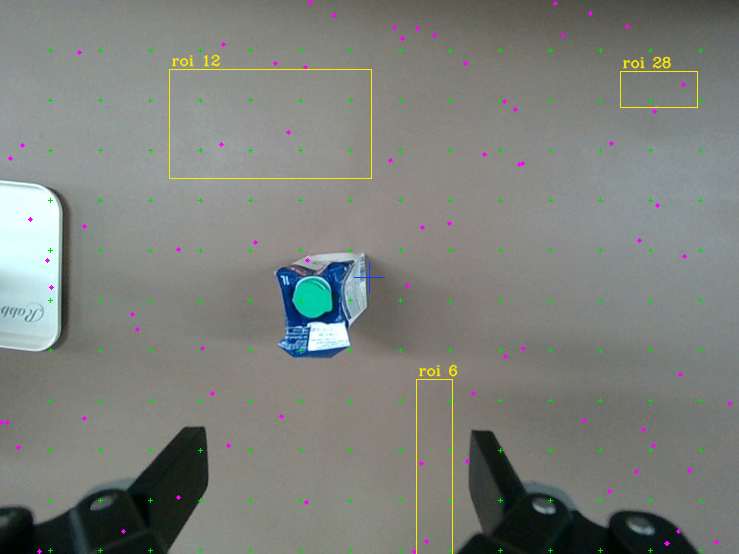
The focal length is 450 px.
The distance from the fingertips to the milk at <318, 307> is 21.2 centimetres.
